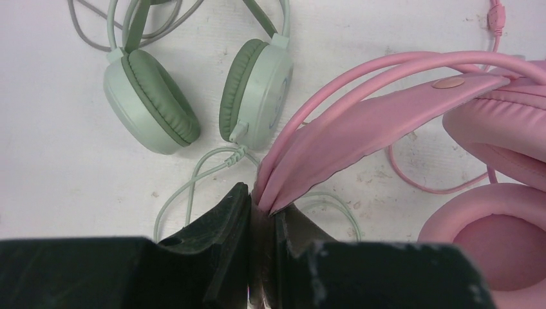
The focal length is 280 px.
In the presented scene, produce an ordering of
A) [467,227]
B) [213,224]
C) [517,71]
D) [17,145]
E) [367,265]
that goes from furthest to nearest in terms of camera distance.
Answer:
1. [17,145]
2. [467,227]
3. [517,71]
4. [213,224]
5. [367,265]

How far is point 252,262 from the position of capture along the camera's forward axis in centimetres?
11.2

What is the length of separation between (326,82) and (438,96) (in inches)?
8.81

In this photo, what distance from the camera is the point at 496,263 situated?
0.175 m

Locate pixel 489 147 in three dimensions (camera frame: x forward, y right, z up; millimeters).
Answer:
(142, 112, 5)

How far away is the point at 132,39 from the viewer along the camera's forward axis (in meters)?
0.281

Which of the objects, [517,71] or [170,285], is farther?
[517,71]

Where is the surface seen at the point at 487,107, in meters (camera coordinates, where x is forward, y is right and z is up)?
(0.127, 0.100, 0.023)

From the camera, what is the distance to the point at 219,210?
0.103 metres

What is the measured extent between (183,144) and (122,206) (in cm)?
12.9

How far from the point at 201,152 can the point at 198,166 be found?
0.055 feet

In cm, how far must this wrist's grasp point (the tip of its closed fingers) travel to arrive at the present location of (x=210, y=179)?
18.7

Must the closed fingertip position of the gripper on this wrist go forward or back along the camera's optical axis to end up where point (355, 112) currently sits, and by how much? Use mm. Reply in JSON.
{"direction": "back", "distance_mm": 33}

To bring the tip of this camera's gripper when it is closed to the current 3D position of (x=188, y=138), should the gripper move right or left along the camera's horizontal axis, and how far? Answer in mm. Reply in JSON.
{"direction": "left", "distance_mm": 72}

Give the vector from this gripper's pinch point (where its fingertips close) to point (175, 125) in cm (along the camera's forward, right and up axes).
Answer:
(8.9, -7.7, 4.5)

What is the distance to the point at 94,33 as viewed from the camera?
319 millimetres

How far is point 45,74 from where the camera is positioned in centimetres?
31.9

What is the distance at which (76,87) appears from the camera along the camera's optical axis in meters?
0.320

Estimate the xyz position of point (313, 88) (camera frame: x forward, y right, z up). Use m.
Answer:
(0.325, 0.049, 0.081)

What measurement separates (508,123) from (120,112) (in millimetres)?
253

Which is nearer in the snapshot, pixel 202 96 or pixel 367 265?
pixel 367 265

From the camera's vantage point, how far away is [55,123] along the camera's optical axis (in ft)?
1.048

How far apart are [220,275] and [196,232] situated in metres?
0.023

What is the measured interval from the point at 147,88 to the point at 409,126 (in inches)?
7.79

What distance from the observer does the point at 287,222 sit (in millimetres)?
92

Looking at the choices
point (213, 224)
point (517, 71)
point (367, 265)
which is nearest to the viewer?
point (367, 265)

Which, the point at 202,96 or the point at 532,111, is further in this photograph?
the point at 202,96
